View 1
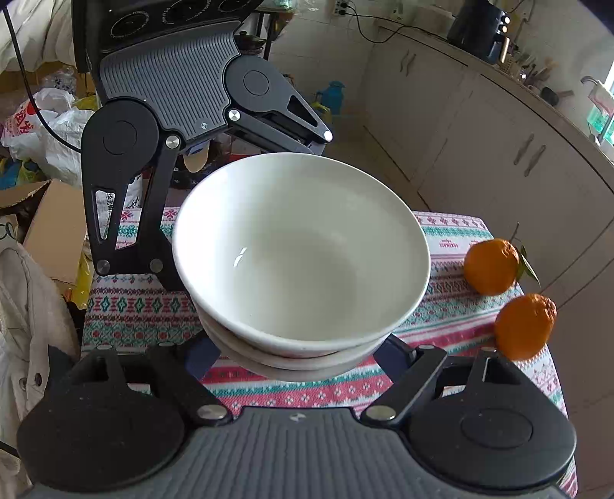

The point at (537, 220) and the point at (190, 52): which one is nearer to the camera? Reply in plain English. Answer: The point at (190, 52) is the nearer one.
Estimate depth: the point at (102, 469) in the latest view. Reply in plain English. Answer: Looks like 32 millimeters.
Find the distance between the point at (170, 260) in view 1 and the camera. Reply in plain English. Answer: 137 millimeters, roughly.
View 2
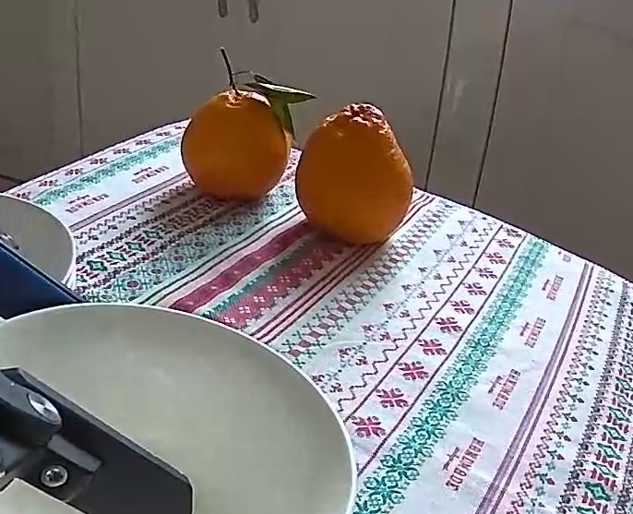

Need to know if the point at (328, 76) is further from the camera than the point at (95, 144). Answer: No
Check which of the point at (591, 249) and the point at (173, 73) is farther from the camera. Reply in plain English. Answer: It's the point at (173, 73).
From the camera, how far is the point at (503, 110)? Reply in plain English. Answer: I'd say 1050 millimeters.
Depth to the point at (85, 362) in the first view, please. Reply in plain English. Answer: Close to 68 millimeters.
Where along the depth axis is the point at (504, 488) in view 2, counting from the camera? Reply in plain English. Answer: Roughly 300 millimeters.
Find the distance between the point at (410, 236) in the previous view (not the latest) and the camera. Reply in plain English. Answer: The point at (410, 236) in the previous view (not the latest) sits about 124 millimeters away.
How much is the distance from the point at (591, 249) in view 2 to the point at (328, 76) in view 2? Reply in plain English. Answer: About 512 millimeters apart.
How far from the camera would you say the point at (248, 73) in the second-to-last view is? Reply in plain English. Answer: I'd estimate 144 millimeters.
